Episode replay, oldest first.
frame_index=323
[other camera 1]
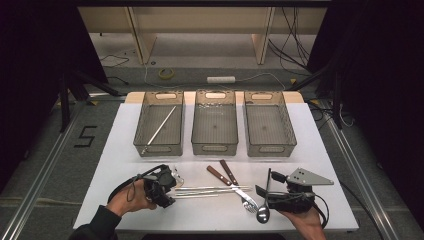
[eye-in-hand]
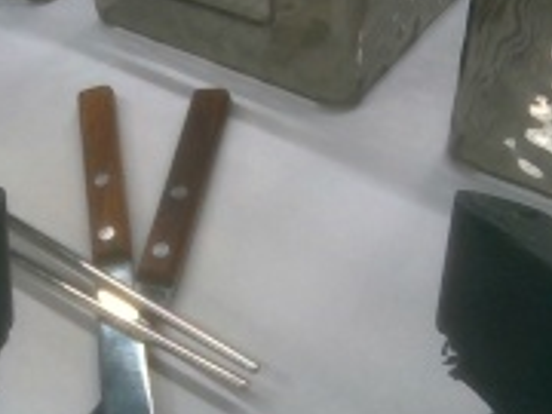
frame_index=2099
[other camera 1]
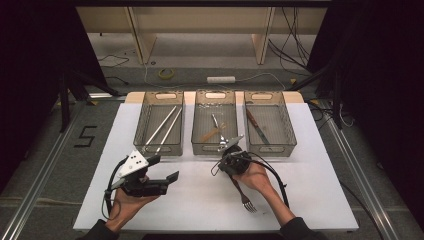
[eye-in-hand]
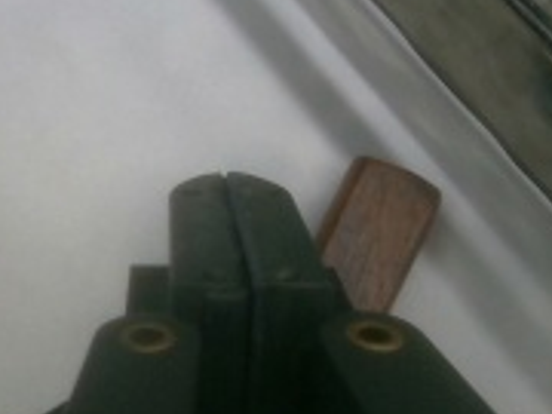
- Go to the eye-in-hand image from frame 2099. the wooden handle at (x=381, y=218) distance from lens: 11.4 centimeters.
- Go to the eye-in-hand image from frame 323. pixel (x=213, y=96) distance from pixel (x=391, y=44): 7.7 centimeters.
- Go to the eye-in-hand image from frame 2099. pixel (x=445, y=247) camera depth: 12.5 centimeters.
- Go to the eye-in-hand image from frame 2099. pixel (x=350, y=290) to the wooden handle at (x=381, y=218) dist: 1.3 centimeters.
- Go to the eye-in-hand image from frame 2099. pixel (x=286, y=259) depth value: 8.0 centimeters.
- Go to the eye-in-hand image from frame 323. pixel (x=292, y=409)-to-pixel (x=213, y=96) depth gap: 7.9 centimeters.
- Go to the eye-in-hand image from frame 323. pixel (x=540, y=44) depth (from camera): 20.5 centimeters.
